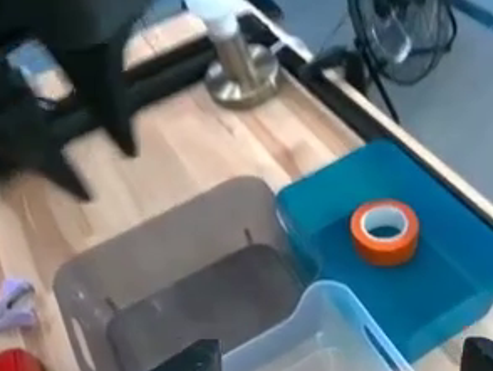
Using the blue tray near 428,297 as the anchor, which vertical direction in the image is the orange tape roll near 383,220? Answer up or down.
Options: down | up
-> up
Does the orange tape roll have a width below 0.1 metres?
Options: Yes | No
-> Yes
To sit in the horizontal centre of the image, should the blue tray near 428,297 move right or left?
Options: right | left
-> left
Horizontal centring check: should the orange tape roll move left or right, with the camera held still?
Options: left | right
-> left
